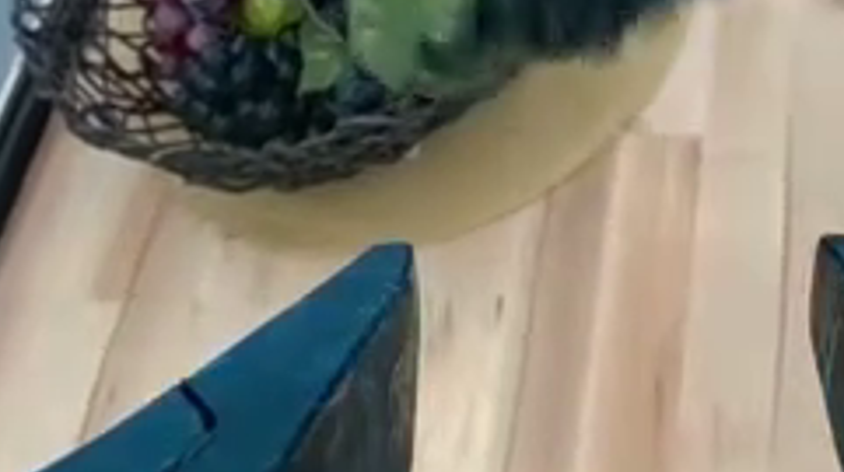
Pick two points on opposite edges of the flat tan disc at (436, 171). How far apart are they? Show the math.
Physical span ≈ 24.5 cm
Opposite edges: (242, 243), (659, 89)
Apparent span = √((659 − 242)² + (243 − 89)²) = 445 px
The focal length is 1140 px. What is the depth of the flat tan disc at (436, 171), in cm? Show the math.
Depth = focal length × physical span ÷ apparent span = 1140 × 24.5 ÷ 445 = 62.8 cm
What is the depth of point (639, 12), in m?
0.345
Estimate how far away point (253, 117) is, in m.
0.577
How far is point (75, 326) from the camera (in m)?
0.622
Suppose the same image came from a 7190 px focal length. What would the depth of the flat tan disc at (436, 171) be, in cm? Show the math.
Depth = focal length × physical span ÷ apparent span = 7190 × 24.5 ÷ 445 = 395.9 cm
